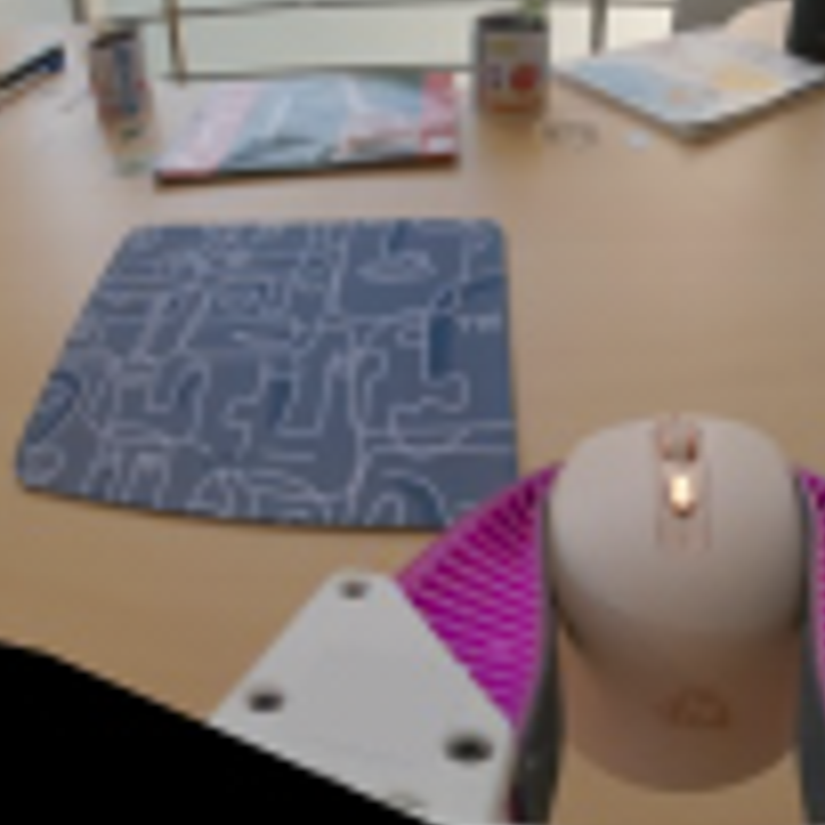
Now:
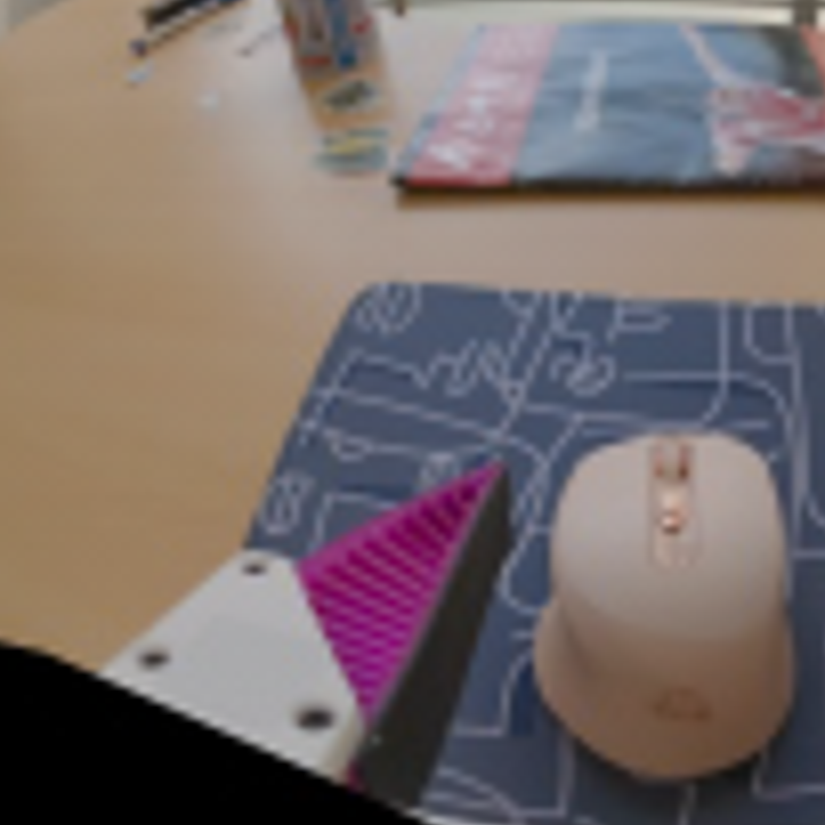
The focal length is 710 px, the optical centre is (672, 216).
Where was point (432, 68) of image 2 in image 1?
[184, 111]
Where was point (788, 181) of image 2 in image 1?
[373, 161]
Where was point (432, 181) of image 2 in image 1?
[174, 174]
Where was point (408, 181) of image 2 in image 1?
[161, 175]
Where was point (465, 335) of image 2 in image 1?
[181, 245]
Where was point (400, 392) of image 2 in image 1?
[147, 272]
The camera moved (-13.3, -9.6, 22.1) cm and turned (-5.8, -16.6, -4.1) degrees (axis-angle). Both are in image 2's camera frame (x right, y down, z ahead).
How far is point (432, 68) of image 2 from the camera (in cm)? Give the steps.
Match in image 1: (184, 111)
Lens distortion: too large to triangulate
Estimated depth ≈ 47.9 cm
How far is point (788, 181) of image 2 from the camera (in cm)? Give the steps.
Match in image 1: (373, 161)
Lens distortion: too large to triangulate
Estimated depth ≈ 36.5 cm
